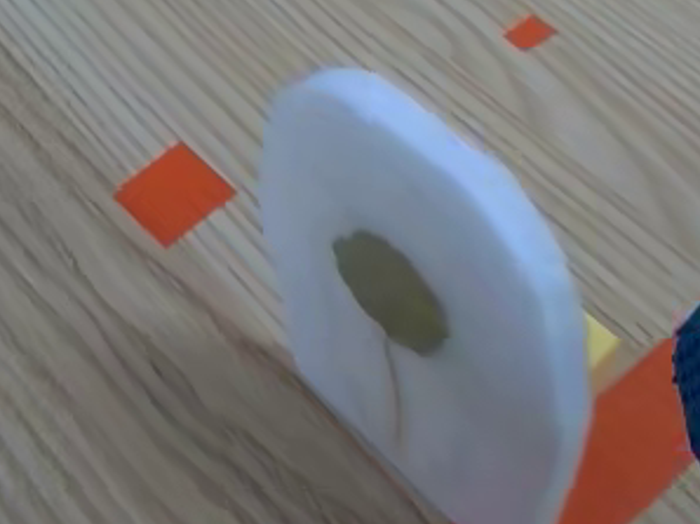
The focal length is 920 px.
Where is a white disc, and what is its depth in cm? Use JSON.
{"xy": [478, 419], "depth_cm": 12.0}
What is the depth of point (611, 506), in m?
0.157
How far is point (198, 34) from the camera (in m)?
0.218
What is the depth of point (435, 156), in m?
0.092
